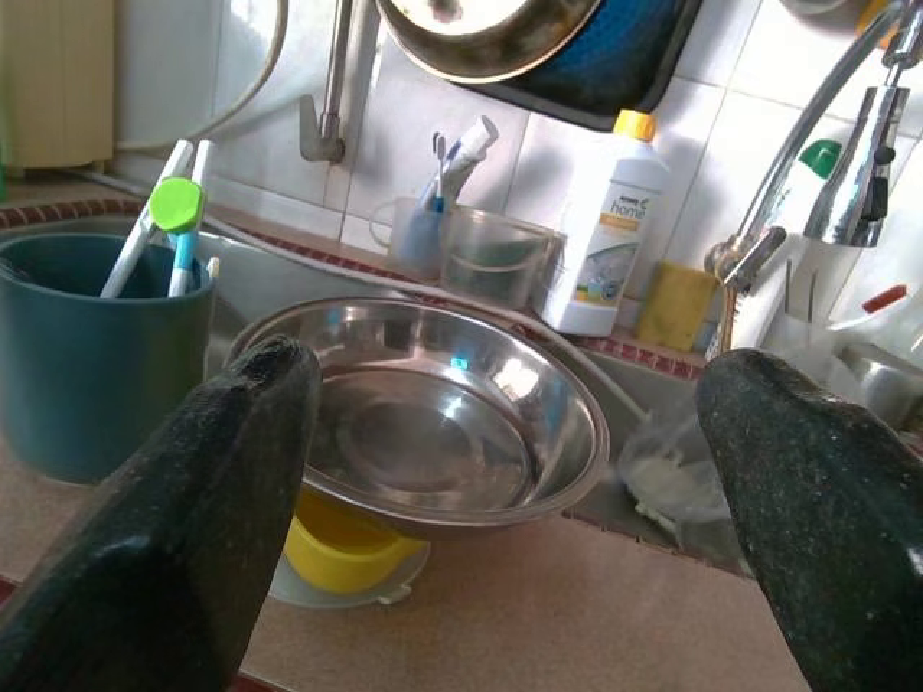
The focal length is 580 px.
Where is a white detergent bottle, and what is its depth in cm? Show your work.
Position in the image: (610, 201)
Edges: (563, 332), (643, 114)
Apparent size = √((643 − 563)² + (332 − 114)²) = 232 px
Real size ≈ 22.3 cm
Distance = focal length × real size / apparent size = 580 × 22.3 / 232 = 55.8 cm
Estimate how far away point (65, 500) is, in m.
0.245
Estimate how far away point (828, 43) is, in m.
0.561
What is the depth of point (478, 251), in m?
0.572
